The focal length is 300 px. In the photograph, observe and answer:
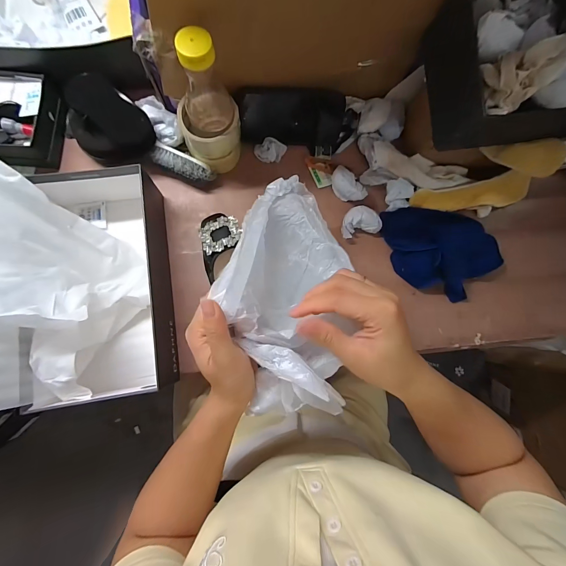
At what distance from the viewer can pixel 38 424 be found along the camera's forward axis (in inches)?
41.50

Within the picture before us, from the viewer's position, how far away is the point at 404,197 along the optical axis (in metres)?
0.489

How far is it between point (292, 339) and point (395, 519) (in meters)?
0.170

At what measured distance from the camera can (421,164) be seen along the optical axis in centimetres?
48.9

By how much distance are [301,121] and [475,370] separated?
1066 millimetres

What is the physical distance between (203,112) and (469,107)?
12.82 inches

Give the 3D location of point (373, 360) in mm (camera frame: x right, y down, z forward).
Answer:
(70, 60, 234)

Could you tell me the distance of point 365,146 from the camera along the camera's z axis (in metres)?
0.508

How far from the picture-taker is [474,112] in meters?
0.341

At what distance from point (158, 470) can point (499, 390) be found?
1.149m

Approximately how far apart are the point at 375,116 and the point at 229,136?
0.244m

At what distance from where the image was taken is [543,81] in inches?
12.17

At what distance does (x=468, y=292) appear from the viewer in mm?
486

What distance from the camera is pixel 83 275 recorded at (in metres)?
0.387

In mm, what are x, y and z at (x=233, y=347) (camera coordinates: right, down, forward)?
(-41, 53, 250)

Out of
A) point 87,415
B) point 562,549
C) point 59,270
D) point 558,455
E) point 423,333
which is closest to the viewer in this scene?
point 562,549

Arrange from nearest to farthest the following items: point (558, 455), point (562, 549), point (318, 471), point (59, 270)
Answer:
point (562, 549) → point (318, 471) → point (59, 270) → point (558, 455)

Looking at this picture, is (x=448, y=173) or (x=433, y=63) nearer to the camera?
(x=433, y=63)

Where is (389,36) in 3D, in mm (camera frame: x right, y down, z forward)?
(145, -335, 409)

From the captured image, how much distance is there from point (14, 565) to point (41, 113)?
1431mm

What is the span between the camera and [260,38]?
36.4 centimetres

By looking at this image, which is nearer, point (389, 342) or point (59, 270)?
point (389, 342)

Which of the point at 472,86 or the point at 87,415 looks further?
the point at 87,415
